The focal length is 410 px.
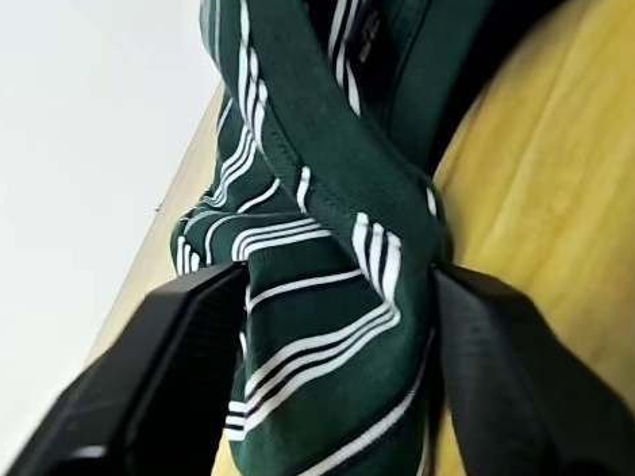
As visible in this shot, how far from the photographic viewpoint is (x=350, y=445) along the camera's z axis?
9.1cm

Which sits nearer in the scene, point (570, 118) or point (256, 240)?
point (570, 118)

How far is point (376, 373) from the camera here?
0.094 m

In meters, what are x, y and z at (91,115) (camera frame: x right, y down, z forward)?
(-0.330, -0.179, 0.602)

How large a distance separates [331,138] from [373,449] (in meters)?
0.074

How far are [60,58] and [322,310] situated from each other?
2.087ft

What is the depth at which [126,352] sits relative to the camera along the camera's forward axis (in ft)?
0.210

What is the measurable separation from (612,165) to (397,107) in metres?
0.069

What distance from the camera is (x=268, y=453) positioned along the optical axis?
4.03 inches

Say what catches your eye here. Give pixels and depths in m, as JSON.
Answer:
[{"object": "T-shirt", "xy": [331, 313], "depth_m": 0.113}]

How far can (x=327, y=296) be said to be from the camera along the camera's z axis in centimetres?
11.6

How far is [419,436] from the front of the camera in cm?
8.9

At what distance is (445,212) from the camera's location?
0.385 feet

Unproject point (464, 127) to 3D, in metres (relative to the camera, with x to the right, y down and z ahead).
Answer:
(0.046, -0.034, 0.127)

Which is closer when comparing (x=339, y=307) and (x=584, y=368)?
(x=584, y=368)

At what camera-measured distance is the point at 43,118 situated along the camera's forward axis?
0.583 m

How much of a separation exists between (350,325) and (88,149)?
63.5cm

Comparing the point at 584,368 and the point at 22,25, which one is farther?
the point at 22,25
